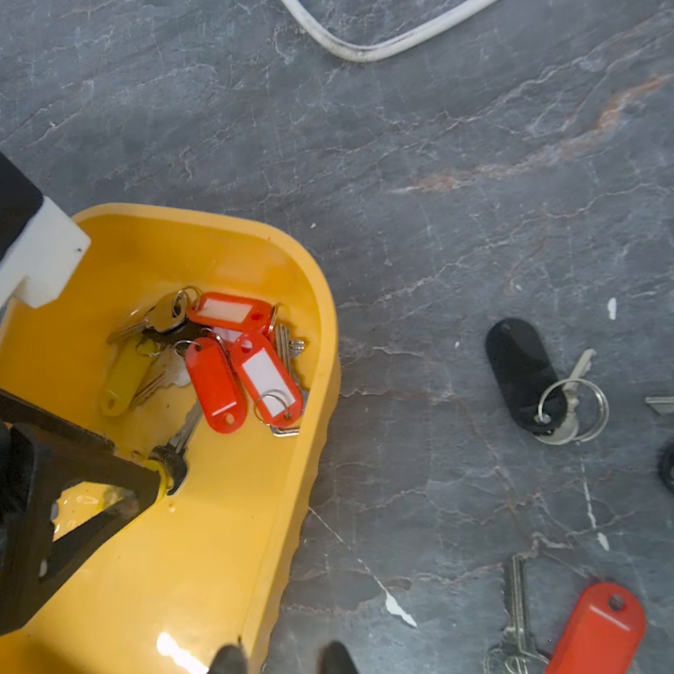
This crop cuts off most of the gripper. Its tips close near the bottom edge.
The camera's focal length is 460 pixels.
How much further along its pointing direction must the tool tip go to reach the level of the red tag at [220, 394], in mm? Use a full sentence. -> Along the gripper's pointing direction, the red tag at [220, 394] lies ahead of the fingertips by 147 millimetres.
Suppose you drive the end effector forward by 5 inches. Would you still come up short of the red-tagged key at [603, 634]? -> no
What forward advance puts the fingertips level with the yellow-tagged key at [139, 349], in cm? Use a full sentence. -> The fingertips would come level with the yellow-tagged key at [139, 349] after a forward move of 18.3 centimetres.
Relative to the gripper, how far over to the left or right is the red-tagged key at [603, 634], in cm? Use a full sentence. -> The lateral move that lines the hand up with the red-tagged key at [603, 634] is 12.1 centimetres to the right.
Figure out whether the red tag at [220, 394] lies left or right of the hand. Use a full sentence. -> Aligning the TCP with the red tag at [220, 394] requires a shift to the left.
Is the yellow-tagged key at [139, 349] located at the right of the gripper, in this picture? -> no
